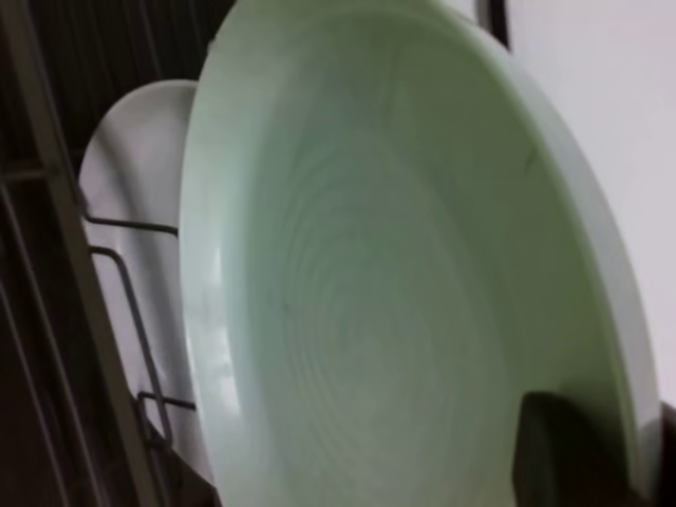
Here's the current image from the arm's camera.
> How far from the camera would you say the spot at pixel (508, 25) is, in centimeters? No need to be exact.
approx. 37 cm
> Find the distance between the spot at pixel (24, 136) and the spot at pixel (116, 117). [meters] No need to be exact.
approx. 0.05 m
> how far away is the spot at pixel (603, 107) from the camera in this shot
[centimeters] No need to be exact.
approx. 35 cm
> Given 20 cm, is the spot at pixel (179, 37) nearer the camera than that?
nope
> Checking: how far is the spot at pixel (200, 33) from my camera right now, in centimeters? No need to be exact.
approx. 37 cm
